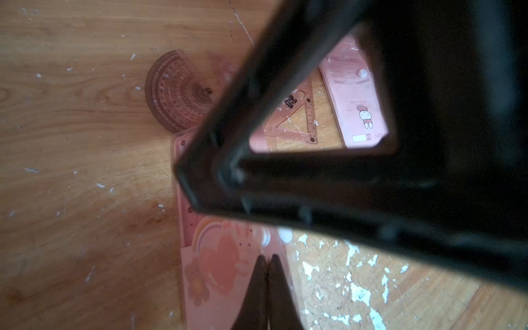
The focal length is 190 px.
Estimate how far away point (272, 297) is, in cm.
6.9
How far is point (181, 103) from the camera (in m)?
0.17
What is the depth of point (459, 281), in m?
0.22
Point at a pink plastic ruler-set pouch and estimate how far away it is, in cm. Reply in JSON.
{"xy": [217, 294], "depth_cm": 13.4}
